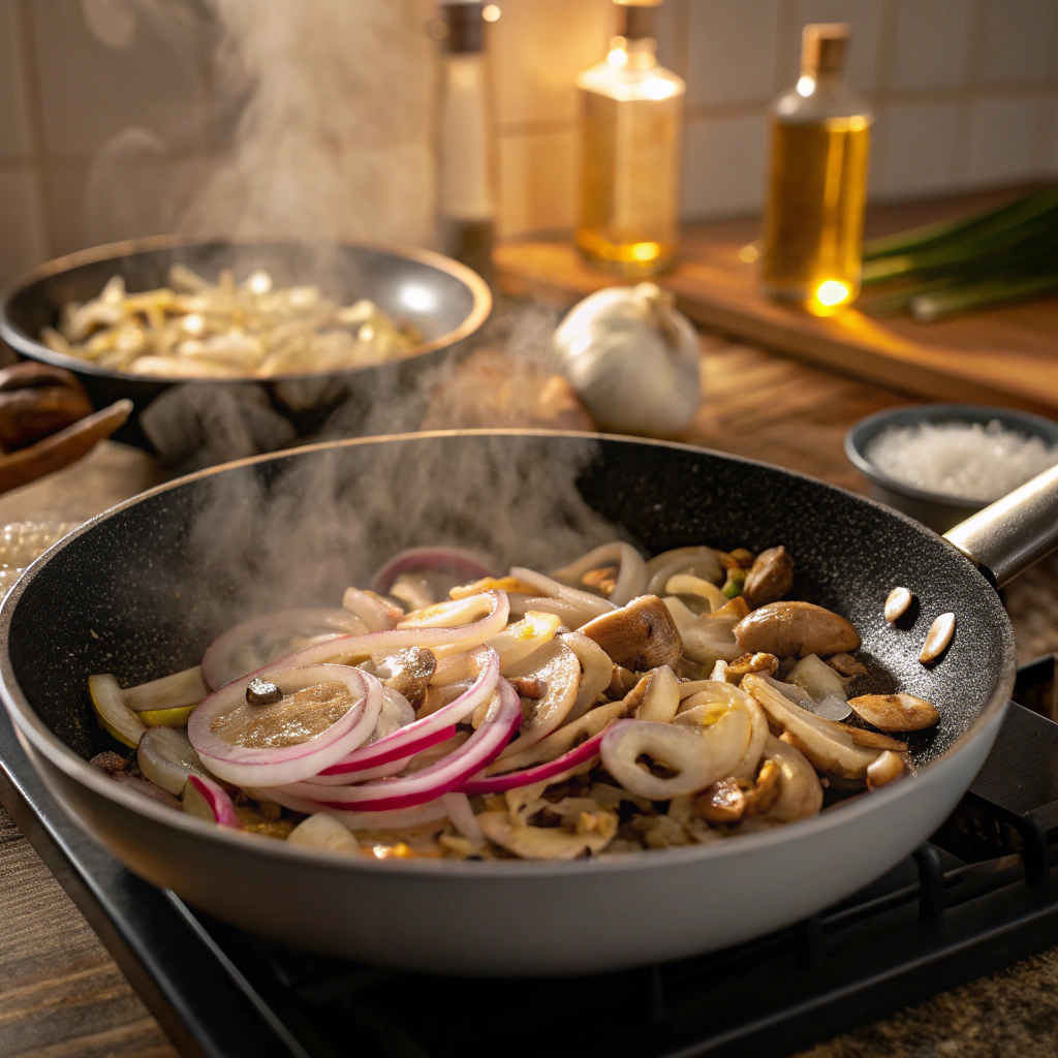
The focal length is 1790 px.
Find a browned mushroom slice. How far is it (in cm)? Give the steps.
Position in the image: (796, 630)
Endpoints: (735, 628), (858, 634)
Apparent size = sqrt((858 - 735)^2 + (634 - 628)^2) = 123 px
Real size: about 4.0 cm
Distance from the camera = focal length * real size / apparent size = 1790 * 4.0 / 123 = 58.2 cm
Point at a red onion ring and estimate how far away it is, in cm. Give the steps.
Position in the image: (431, 775)
Endpoints: (320, 806), (520, 723)
Apparent size = sqrt((520 - 320)^2 + (806 - 723)^2) = 217 px
Real size: about 5.8 cm
Distance from the camera = focal length * real size / apparent size = 1790 * 5.8 / 217 = 47.8 cm
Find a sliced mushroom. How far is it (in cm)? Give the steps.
Position in the image: (550, 836)
Endpoints: (485, 835), (616, 833)
Apparent size = sqrt((616 - 485)^2 + (835 - 833)^2) = 131 px
Real size: about 3.5 cm
Distance from the camera = focal length * real size / apparent size = 1790 * 3.5 / 131 = 47.8 cm
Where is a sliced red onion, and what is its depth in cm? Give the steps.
Position in the image: (394, 642)
Endpoints: (230, 684), (505, 618)
Apparent size = sqrt((505 - 230)^2 + (684 - 618)^2) = 283 px
Real size: about 8.7 cm
Distance from the camera = focal length * real size / apparent size = 1790 * 8.7 / 283 = 55.0 cm
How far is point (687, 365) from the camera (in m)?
0.83
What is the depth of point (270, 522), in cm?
63.7
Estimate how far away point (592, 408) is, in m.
0.83
